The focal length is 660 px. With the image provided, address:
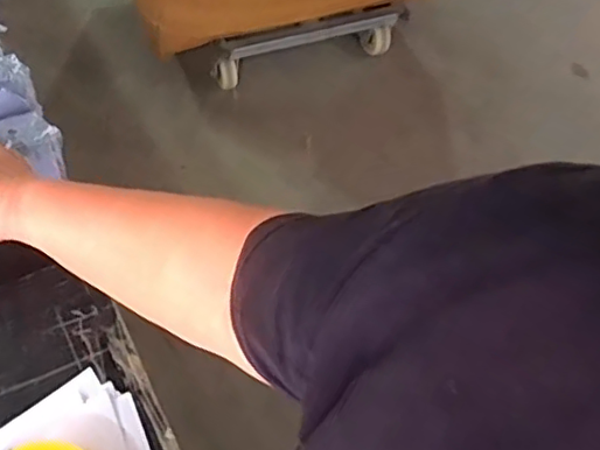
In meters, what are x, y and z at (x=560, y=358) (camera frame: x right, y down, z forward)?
(0.071, 0.035, 0.221)

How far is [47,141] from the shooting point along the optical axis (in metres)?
0.63

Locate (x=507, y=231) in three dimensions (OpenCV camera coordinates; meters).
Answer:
(0.065, 0.000, 0.240)

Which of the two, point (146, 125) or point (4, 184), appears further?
point (146, 125)

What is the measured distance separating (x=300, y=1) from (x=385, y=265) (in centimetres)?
146.1

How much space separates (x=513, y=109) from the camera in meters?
1.97

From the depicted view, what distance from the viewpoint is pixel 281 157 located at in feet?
6.02

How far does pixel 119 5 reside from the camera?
1941mm

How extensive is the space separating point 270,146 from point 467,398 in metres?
1.62

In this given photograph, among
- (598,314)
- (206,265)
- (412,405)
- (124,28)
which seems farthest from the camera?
(124,28)

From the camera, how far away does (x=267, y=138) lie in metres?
1.82

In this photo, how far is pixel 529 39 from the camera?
201.7 centimetres

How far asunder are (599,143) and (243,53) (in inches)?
39.05

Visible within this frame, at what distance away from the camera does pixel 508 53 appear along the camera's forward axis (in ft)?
6.56

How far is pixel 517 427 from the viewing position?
0.733 feet

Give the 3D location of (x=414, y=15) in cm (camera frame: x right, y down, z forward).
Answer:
(31.5, -59.0, 188.6)

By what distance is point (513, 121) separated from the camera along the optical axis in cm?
196.8

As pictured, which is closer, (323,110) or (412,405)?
(412,405)

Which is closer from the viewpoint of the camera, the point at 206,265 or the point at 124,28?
the point at 206,265

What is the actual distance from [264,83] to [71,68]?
0.52 metres

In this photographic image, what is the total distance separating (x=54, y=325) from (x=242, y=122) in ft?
4.10

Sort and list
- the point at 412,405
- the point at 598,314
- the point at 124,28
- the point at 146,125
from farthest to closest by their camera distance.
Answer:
1. the point at 124,28
2. the point at 146,125
3. the point at 412,405
4. the point at 598,314

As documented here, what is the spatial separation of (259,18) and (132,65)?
0.43m
